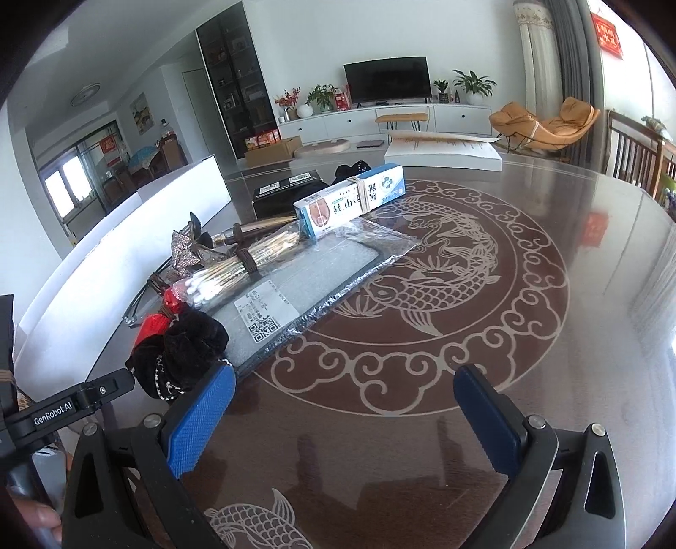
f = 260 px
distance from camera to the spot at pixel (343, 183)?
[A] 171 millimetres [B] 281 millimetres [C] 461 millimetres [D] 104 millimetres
B
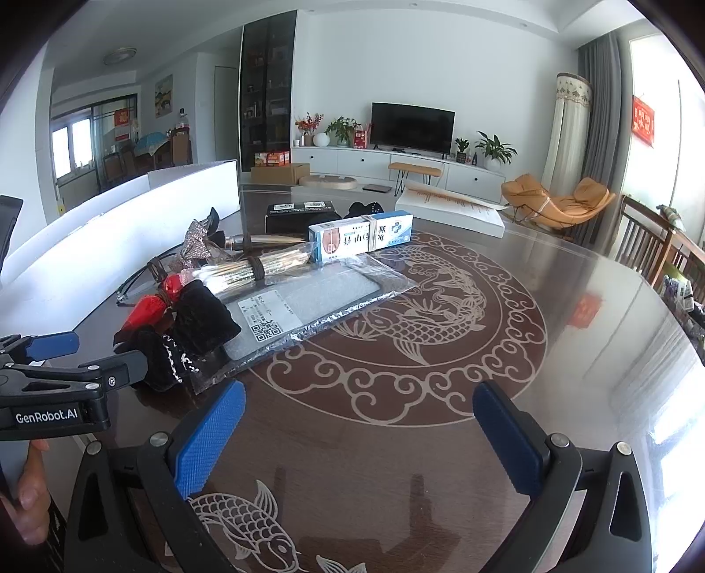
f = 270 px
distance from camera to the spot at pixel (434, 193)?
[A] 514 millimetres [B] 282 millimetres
A
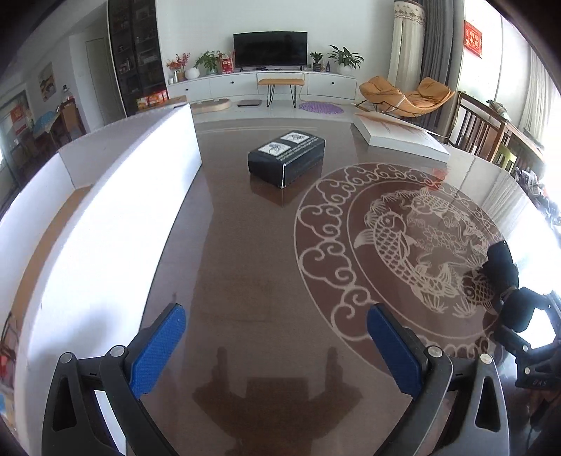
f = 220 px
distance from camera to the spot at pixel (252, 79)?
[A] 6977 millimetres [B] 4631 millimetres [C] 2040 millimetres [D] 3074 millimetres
C
